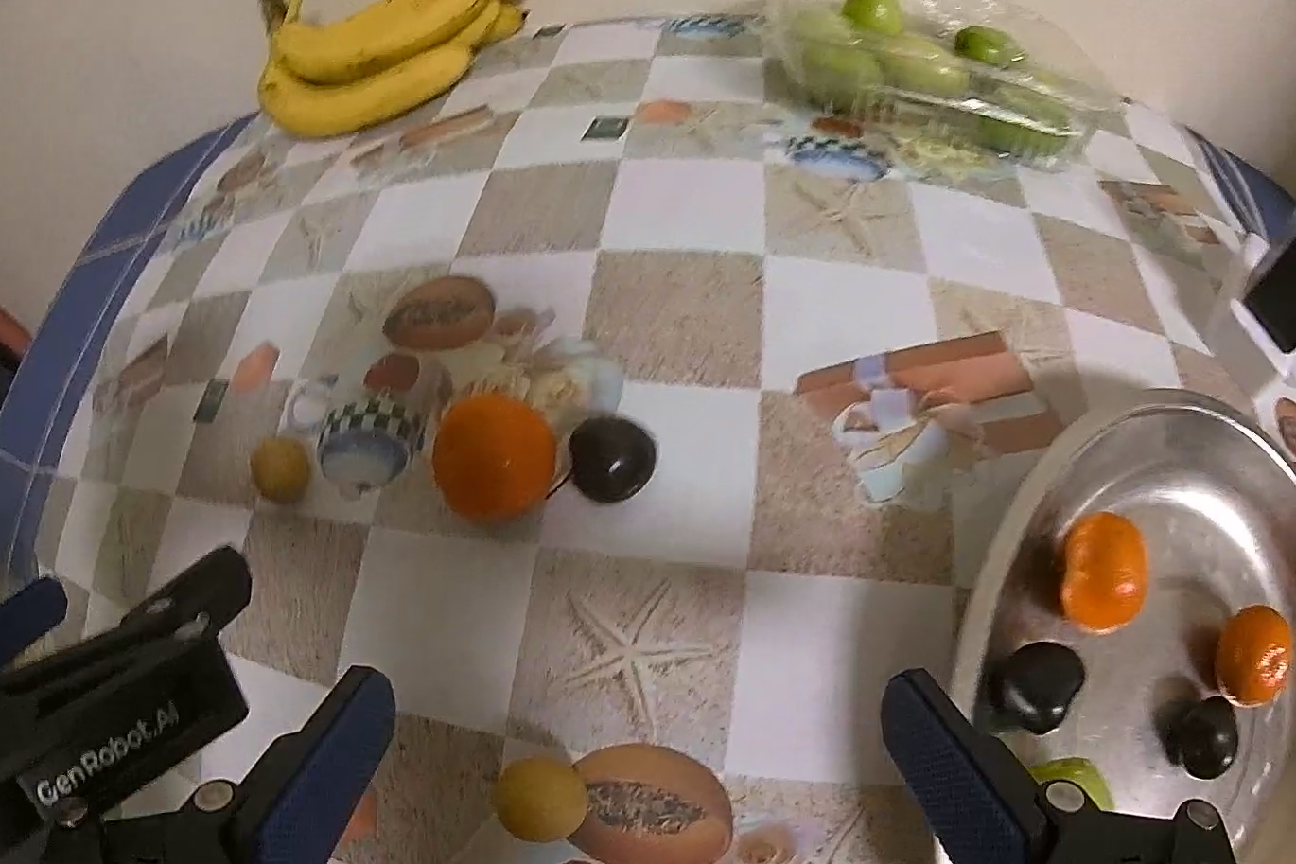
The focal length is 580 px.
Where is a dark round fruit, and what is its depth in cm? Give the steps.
Position in the image: (612, 451)
Edge pixels: (612, 415), (612, 502)
Span in the image = 502 - 415 = 87 px
Physical span ≈ 2.6 cm
Depth = focal length * physical span / span in the image = 580 * 2.6 / 87 = 17.3 cm
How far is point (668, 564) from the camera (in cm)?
17.6
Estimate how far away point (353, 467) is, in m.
0.206
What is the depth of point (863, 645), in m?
0.159
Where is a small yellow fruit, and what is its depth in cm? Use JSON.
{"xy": [538, 793], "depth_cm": 14.0}
